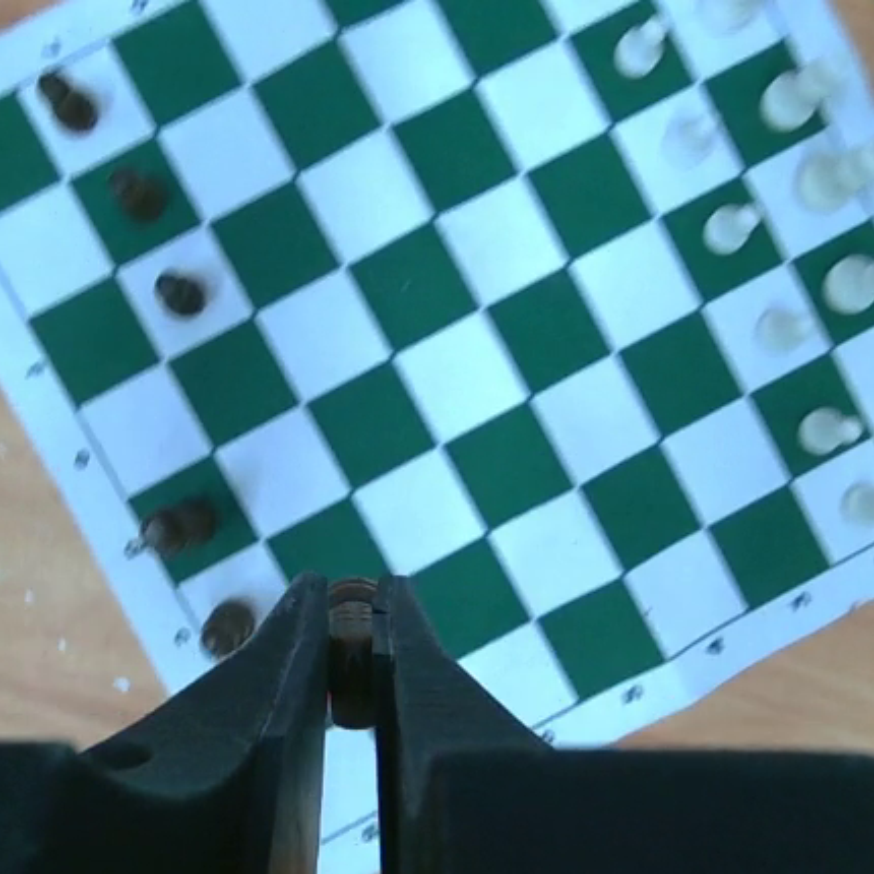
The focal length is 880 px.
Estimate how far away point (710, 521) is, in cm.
33.0
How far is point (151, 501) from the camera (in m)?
0.323
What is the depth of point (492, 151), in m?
0.321
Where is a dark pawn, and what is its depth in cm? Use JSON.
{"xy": [72, 106], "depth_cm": 30.6}
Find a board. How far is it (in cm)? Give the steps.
Position in the image: (472, 401)
Endpoints: (72, 510), (871, 95)
Size in pixels = √((871 − 72)² + (510 − 95)²) = 900 px
True size ≈ 33.6 cm
Distance from the camera = focal length × true size ÷ size in pixels = 880 × 33.6 ÷ 900 = 32.9 cm
